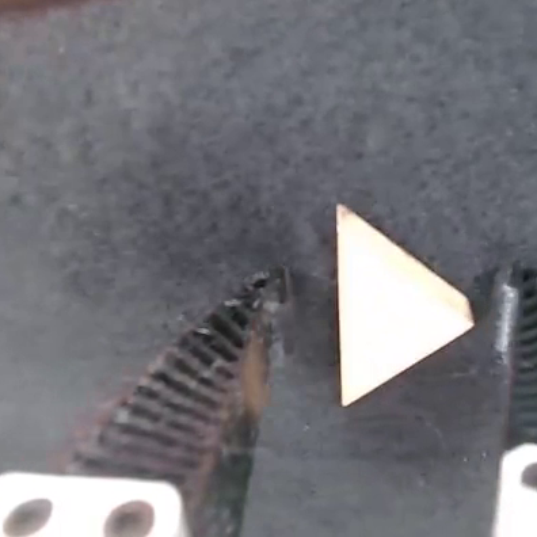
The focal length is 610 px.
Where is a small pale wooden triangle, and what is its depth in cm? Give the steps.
Location: (399, 312)
Edges: (339, 305), (468, 301)
Size in the image = sqrt((468 - 339)**2 + (305 - 301)**2) = 129 px
Real size ~ 2.5 cm
Depth = focal length * real size / size in the image = 610 * 2.5 / 129 = 11.8 cm
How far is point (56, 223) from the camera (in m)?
0.119
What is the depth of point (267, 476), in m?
0.150
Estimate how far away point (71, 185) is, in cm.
11.4
